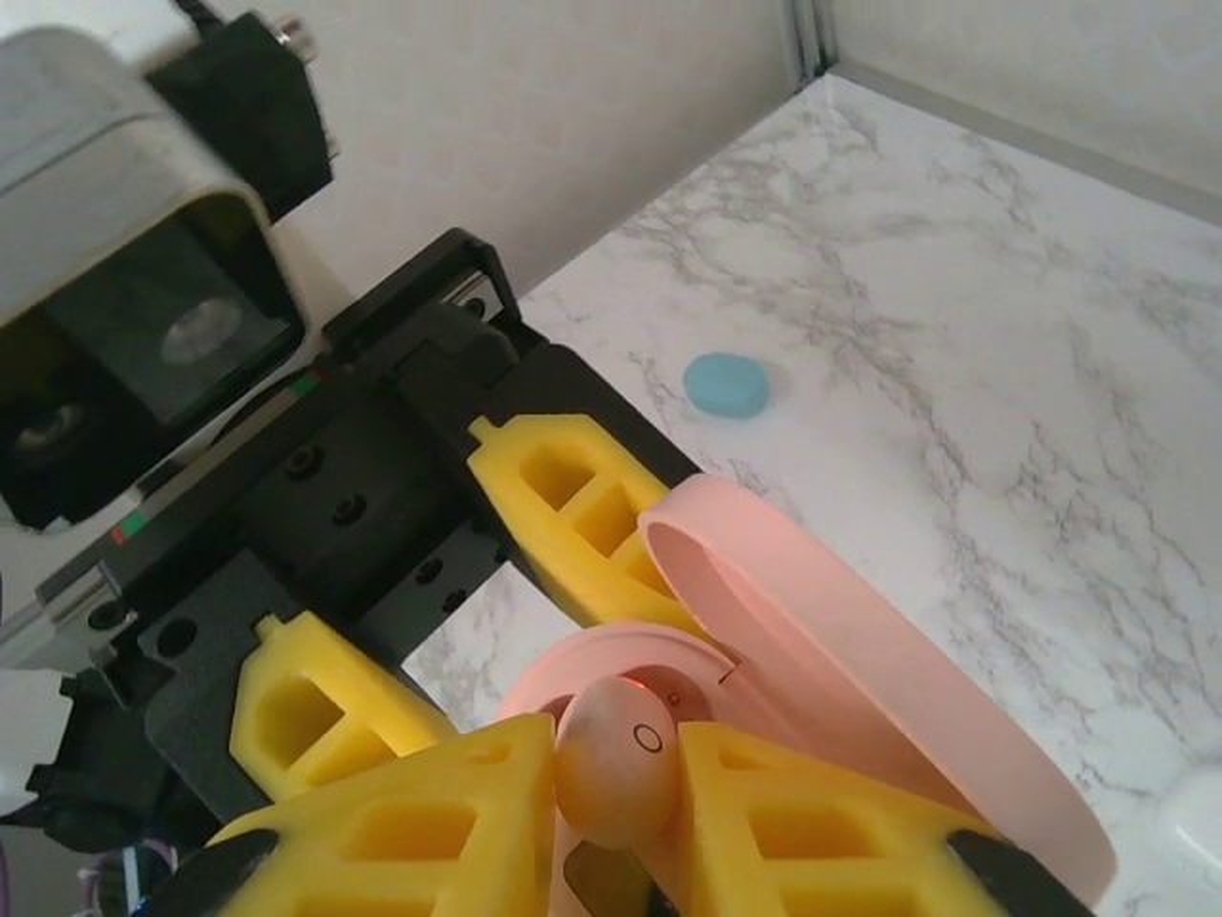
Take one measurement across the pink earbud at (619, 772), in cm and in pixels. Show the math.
Physical span ≈ 2.0 cm
Edge pixels: (619, 677), (619, 849)
Span in the image = 849 - 677 = 172 px
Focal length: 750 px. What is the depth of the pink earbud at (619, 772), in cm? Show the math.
Depth = focal length × physical span / span in the image = 750 × 2.0 / 172 = 8.7 cm
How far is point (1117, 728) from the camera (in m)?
0.35
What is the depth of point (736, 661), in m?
0.10
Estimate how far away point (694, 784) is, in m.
0.07
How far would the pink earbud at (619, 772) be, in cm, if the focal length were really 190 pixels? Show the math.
Depth = focal length × physical span / span in the image = 190 × 2.0 / 172 = 2.2 cm
